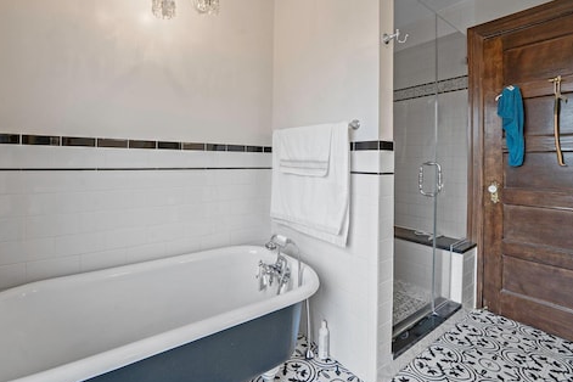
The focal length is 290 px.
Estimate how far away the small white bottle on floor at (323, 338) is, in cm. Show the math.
Opposite edges: (324, 320), (323, 361)
True size ≈ 23.3 cm
Apparent size = √((324 − 323)² + (361 − 320)²) = 41 px
Depth = focal length × true size / apparent size = 290 × 23.3 / 41 = 164.8 cm
